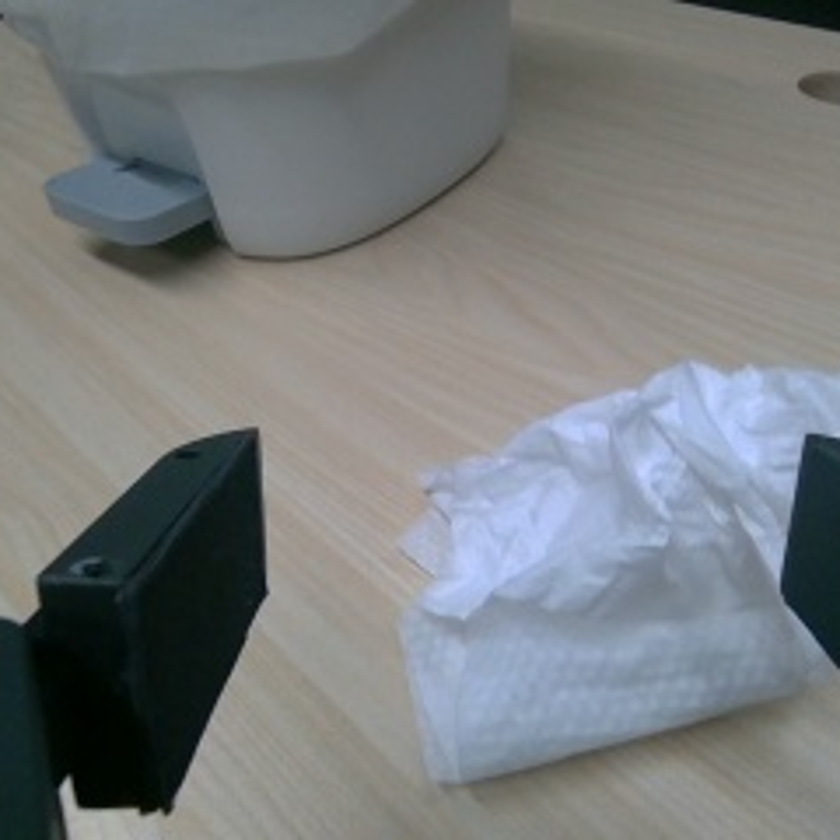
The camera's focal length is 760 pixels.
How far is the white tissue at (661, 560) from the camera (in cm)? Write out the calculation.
True size ~ 7.0 cm
Edge pixels: (616, 394), (703, 715)
Size in pixels = sqrt((703 - 616)**2 + (715 - 394)**2) = 333 px
Depth = focal length * true size / size in pixels = 760 * 7.0 / 333 = 16.0 cm
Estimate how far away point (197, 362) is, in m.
0.26
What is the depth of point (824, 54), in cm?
44.4
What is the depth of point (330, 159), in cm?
28.0
